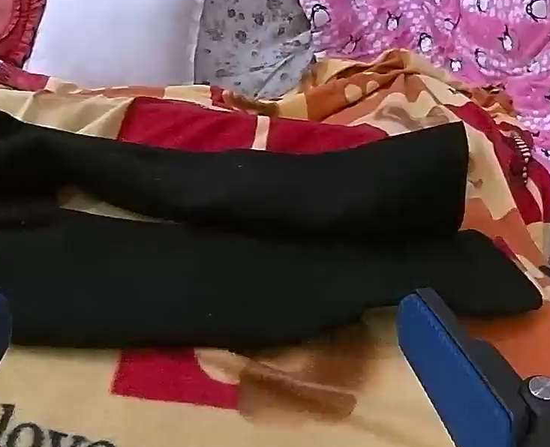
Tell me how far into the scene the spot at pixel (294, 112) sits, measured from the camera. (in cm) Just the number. 76.0
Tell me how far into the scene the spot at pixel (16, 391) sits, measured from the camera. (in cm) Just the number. 16.6
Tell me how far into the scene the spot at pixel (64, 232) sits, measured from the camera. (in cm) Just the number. 26.2
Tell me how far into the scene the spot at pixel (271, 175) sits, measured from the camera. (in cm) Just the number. 32.2
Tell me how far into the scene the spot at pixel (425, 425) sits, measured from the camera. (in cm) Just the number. 18.8
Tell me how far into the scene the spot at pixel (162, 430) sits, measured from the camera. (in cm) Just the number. 17.1
